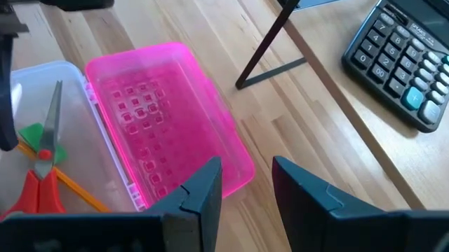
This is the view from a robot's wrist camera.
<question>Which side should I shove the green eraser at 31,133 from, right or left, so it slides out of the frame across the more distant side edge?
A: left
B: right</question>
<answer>A</answer>
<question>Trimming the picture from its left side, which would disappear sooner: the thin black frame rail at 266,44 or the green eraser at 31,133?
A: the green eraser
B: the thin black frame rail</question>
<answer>A</answer>
